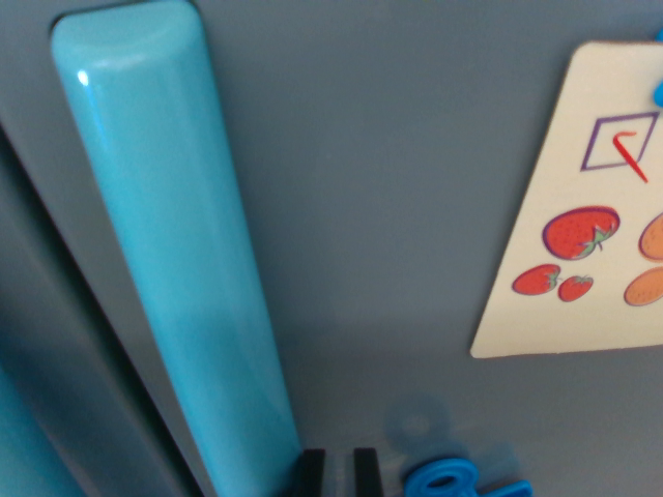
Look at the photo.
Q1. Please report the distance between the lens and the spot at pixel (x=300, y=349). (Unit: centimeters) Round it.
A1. 15 centimeters.

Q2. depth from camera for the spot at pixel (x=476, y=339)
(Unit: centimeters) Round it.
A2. 16 centimeters.

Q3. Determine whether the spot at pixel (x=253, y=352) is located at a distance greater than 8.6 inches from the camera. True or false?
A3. False.

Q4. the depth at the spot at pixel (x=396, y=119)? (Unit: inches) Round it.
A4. 4 inches.

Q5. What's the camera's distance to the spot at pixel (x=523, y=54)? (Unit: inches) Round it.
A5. 4 inches.

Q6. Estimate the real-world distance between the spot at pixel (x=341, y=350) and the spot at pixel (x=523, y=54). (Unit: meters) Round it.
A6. 0.08 meters.

